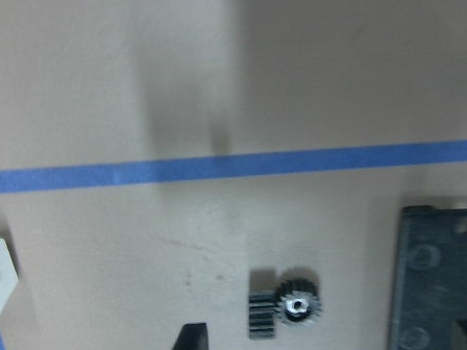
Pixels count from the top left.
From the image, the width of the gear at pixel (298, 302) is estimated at 21 mm.
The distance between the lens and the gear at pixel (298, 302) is 228 mm.
